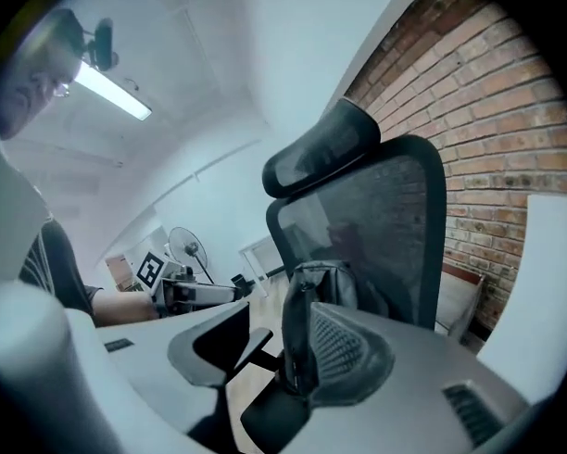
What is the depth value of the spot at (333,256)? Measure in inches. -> 14.6 inches
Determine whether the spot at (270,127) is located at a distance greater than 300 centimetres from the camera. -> no
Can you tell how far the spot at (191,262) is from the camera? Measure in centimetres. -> 178.1 centimetres
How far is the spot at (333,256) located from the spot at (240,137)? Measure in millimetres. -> 2282 millimetres
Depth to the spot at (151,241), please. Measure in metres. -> 2.002 metres
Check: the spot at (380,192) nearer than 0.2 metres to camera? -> no
